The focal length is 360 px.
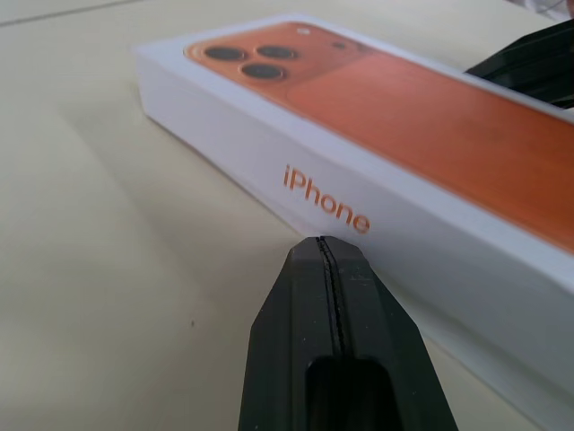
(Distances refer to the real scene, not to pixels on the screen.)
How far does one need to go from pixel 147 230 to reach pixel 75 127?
0.188 ft

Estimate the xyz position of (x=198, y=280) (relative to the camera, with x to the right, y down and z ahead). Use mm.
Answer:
(-25, 19, 100)

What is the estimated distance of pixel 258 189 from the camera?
0.112 m

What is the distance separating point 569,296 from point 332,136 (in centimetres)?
6.1

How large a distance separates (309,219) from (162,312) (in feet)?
0.153

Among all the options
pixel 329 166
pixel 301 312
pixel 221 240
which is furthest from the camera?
pixel 221 240

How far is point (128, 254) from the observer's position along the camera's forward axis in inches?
3.99

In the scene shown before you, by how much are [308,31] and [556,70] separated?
0.347 ft

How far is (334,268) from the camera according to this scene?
75 millimetres

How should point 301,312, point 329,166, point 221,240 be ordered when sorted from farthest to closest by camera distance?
point 221,240, point 329,166, point 301,312

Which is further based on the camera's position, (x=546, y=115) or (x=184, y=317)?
(x=546, y=115)

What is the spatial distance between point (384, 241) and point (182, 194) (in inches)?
2.73

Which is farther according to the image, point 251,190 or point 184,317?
point 251,190

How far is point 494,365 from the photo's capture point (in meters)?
0.085

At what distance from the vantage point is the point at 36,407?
74mm

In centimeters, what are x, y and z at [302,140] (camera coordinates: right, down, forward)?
(0.4, -1.9, 9.0)

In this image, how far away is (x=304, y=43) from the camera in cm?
14.4

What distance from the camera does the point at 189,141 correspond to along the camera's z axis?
128 mm

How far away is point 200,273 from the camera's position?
0.102 metres

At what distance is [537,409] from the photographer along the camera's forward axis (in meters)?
0.083

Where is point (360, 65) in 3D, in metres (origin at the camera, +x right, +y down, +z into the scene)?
(0.028, -0.057, 0.134)
